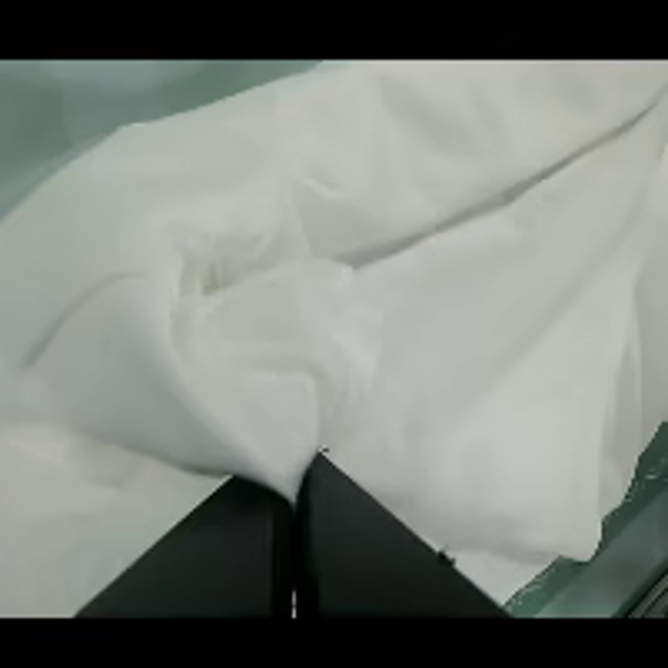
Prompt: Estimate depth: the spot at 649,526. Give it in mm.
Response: 545 mm

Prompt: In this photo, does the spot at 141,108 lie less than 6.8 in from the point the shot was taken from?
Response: No

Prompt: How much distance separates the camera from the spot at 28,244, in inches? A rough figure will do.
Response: 10 in

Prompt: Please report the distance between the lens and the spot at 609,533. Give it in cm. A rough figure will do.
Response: 51 cm

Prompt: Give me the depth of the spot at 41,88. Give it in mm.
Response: 265 mm

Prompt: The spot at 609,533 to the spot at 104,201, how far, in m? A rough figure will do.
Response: 0.39 m

